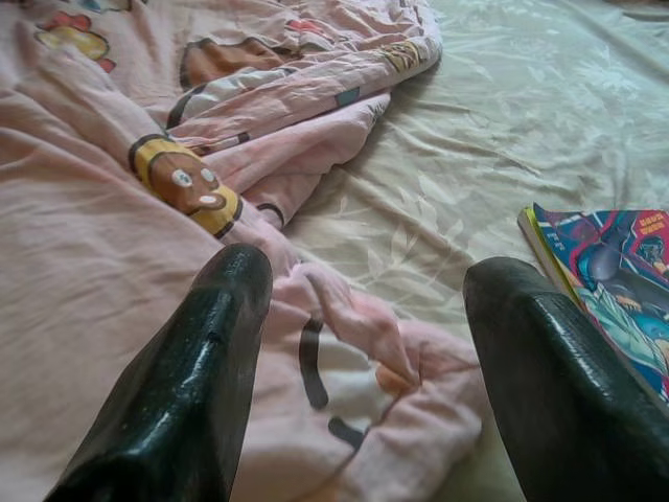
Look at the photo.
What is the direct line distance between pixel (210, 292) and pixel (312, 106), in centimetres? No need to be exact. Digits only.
32
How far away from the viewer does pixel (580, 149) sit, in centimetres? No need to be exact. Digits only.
46
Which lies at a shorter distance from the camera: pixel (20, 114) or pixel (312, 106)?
pixel (20, 114)
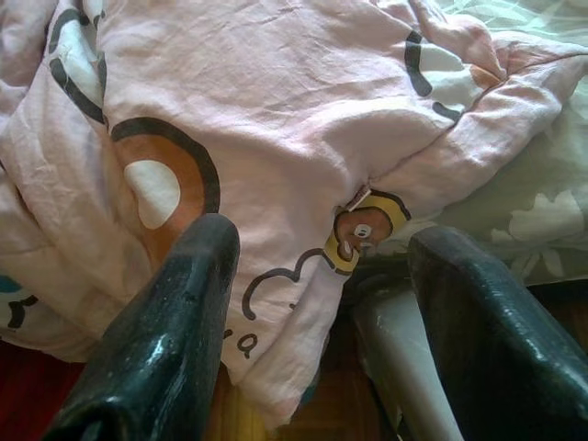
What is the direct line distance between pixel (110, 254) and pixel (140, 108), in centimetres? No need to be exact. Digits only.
11
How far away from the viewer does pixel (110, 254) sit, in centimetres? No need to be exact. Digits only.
26
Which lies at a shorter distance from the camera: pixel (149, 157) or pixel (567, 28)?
pixel (149, 157)
